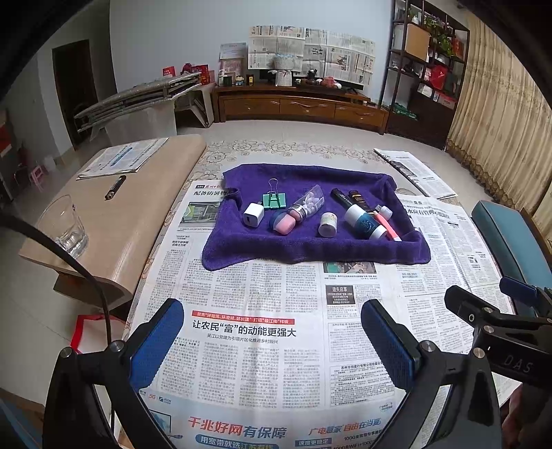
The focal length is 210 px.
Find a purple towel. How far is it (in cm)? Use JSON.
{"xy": [310, 252], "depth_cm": 30.5}
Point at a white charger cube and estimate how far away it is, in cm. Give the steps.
Location: (253, 215)
Opposite edges: (247, 225), (258, 203)
Size in pixels = √((258 - 247)² + (225 - 203)²) = 25 px
True size ≈ 4.1 cm
Distance from the camera = focal length × true size / size in pixels = 210 × 4.1 / 25 = 34.4 cm
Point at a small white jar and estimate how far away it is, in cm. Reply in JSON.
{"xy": [327, 224], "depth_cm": 32.5}
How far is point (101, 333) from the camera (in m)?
0.373
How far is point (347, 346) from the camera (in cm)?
23.2
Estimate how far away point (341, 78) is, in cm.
160.6
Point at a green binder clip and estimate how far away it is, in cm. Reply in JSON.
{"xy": [274, 199], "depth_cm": 38.2}
